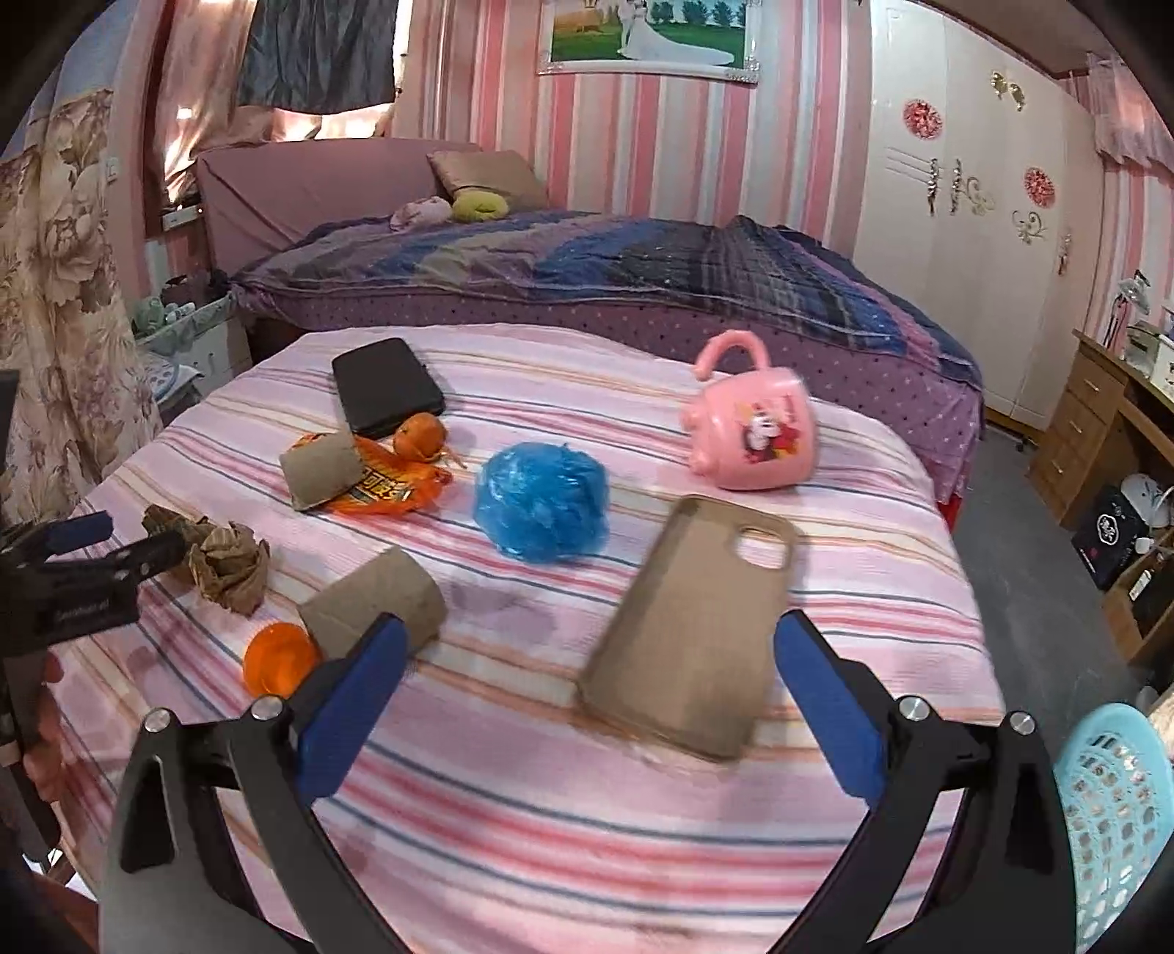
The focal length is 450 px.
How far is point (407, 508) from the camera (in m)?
0.244
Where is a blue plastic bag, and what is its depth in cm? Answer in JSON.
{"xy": [541, 500], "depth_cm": 20.6}
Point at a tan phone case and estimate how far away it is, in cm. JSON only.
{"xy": [690, 624], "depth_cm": 19.7}
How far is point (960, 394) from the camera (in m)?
0.634
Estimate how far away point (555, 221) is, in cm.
155.1
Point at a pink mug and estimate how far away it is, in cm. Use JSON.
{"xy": [756, 434], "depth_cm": 24.7}
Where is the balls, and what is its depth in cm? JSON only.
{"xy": [228, 566], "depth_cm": 17.1}
